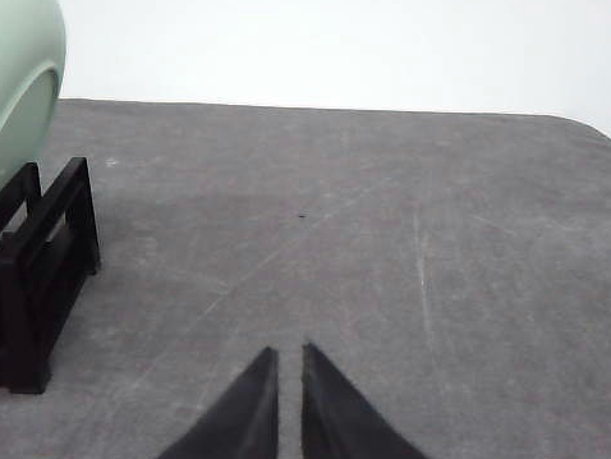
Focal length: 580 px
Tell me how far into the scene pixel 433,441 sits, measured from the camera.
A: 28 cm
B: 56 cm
A

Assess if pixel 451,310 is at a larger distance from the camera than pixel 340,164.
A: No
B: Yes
A

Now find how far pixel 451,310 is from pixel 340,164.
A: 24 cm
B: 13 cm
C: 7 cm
A

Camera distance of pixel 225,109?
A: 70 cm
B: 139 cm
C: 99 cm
A

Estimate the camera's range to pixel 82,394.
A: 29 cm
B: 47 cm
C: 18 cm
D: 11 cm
A

